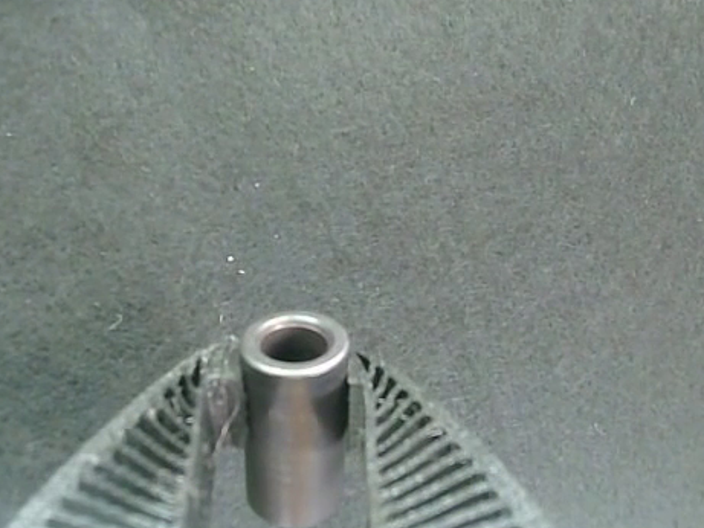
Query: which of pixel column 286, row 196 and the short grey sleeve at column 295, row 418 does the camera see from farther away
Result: pixel column 286, row 196
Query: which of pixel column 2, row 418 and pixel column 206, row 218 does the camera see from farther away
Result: pixel column 206, row 218
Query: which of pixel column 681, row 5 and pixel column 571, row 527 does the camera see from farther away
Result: pixel column 681, row 5
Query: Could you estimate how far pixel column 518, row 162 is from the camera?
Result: 202 mm
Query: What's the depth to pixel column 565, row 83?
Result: 216 mm
